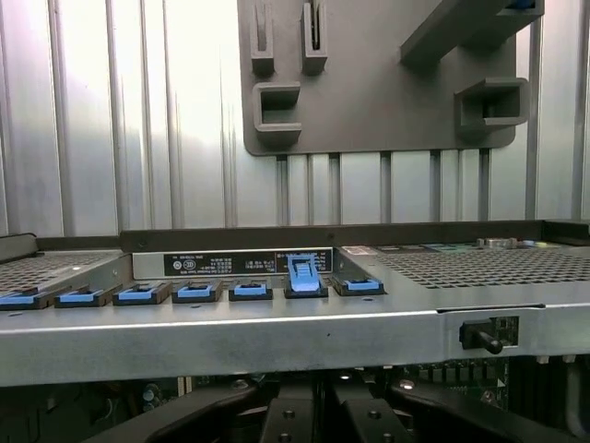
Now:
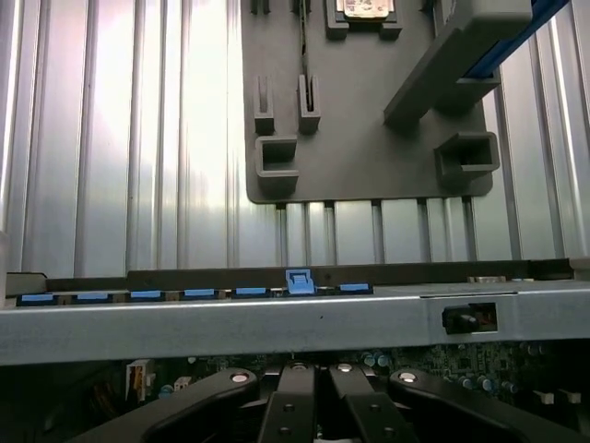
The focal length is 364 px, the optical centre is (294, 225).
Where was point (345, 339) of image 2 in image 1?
[353, 356]
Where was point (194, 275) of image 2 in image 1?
[191, 234]
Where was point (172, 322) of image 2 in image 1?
[166, 341]
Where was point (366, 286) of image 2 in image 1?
[376, 284]
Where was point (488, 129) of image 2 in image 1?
[518, 73]
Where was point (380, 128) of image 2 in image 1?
[394, 68]
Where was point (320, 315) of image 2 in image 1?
[327, 332]
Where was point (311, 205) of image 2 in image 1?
[314, 156]
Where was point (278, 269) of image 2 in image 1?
[279, 229]
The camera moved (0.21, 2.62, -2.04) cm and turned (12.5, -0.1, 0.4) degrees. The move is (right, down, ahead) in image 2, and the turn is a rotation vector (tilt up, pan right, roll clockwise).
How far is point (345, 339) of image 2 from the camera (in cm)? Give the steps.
Match in image 1: (353, 356)
Lens distortion: small
Without the rotation = (353, 356) rotated by (-12.5, 0.1, -0.4) degrees = (362, 455)
Shift in y = 455 - 339 = 116 px
Pixels from centre = 455 - 225 = 230 px
Depth = (focal length * move down - pixels from centre * move ahead) / shift = (364 * 2.62 - 230 * (-2.04)) / 116 = (953.68 - (-469.2)) / 116 = 1422.88 / 116 = 12.3 cm
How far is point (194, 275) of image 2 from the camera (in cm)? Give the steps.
Match in image 1: (191, 234)
Lens distortion: small
Without the rotation = (191, 234) rotated by (-12.5, 0.1, -0.4) degrees = (189, 316)
Shift in y = 316 - 275 = 41 px
Pixels from centre = 316 - 225 = 91 px
Depth = (focal length * move down - pixels from centre * move ahead) / shift = (364 * 2.62 - 91 * (-2.04)) / 41 = (953.68 - (-185.64)) / 41 = 1139.32 / 41 = 27.8 cm
